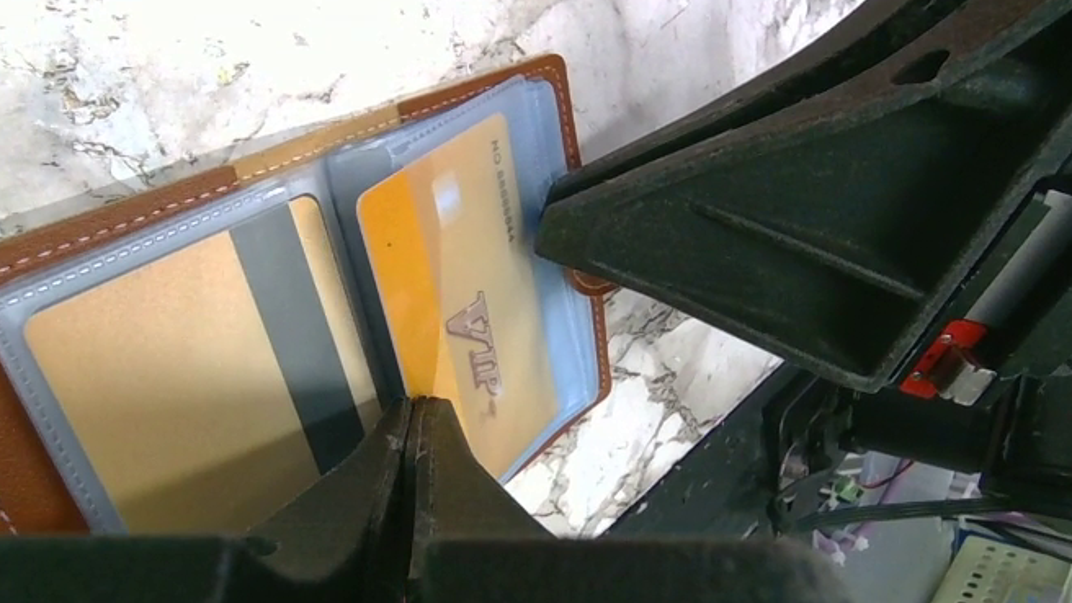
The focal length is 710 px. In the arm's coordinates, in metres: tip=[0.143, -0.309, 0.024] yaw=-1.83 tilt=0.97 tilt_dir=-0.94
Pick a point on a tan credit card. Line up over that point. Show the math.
Tan credit card: at (440, 213)
Spot straight below the gripper: (368, 396)
Offset right in the image: about 0.011 m
Offset up in the image: about 0.041 m
Image right, in the arm's axes = (cos(yaw), sin(yaw)) = (cos(-1.83), sin(-1.83)) = (-0.256, -0.967)
Image up, in the arm's axes = (-sin(yaw), cos(yaw)) = (0.967, -0.256)
Move = offset right * image right + offset up * image up = 0.011 * (-0.256, -0.967) + 0.041 * (0.967, -0.256) = (0.037, -0.021) m
Target = tip + move = (0.143, -0.309) + (0.037, -0.021) = (0.180, -0.330) m
Distance to move = sqrt(0.037^2 + (-0.021)^2) = 0.043 m
Lined up to begin with (within 0.02 m)? 0.043 >= 0.02, so no
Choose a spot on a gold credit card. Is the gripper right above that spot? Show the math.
Gold credit card: at (200, 357)
Spot straight below the gripper: (368, 396)
Offset right in the image: about -0.043 m
Offset up in the image: about 0.018 m
Image right, in the arm's axes = (cos(yaw), sin(yaw)) = (cos(-1.83), sin(-1.83)) = (-0.256, -0.967)
Image up, in the arm's axes = (-sin(yaw), cos(yaw)) = (0.967, -0.256)
Move = offset right * image right + offset up * image up = -0.043 * (-0.256, -0.967) + 0.018 * (0.967, -0.256) = (0.028, 0.037) m
Target = tip + move = (0.143, -0.309) + (0.028, 0.037) = (0.171, -0.272) m
Distance to move = sqrt(0.028^2 + 0.037^2) = 0.046 m
Lined up (within 0.02 m)? 0.046 >= 0.02, so no
